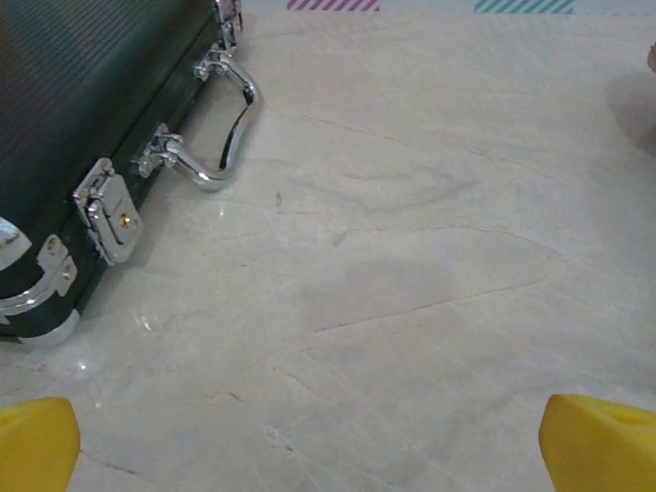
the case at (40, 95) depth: 18.2 cm.
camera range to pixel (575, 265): 21.0 cm.
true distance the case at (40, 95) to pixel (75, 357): 10.7 cm.
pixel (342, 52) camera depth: 35.9 cm.
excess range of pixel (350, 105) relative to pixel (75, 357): 12.9 cm.
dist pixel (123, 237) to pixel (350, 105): 17.6 cm.
